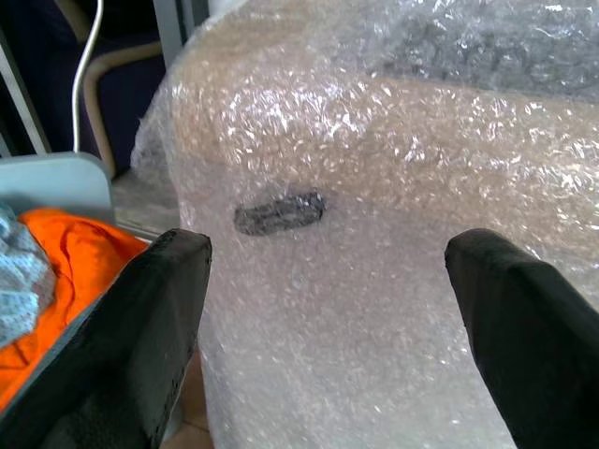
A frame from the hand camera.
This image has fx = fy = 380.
The surface at (581, 267) lies at roughly 15 cm from the camera.
Measured point to point, the surface at (478, 234) and the surface at (268, 420) are 23 cm apart.
The estimated depth of the surface at (416, 341) from the camera is 19 cm.
The vector from the surface at (29, 358) to the surface at (416, 341) has a length of 38 cm.
The vector from the surface at (220, 425) to the surface at (581, 267) has a length of 28 cm.
